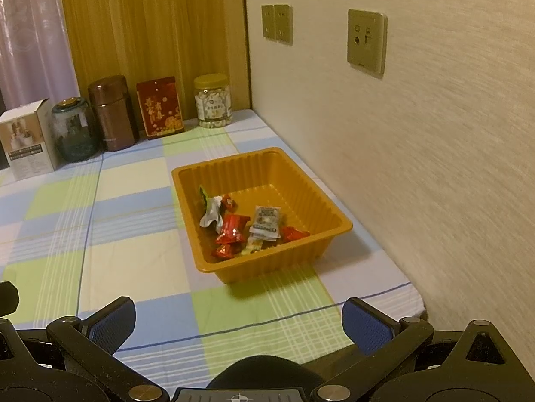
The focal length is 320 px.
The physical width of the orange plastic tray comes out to 21.3 cm.
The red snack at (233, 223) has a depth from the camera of 49.2 cm.
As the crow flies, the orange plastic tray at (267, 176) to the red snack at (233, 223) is 16.7 cm.
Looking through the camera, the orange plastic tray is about 61.8 cm away.
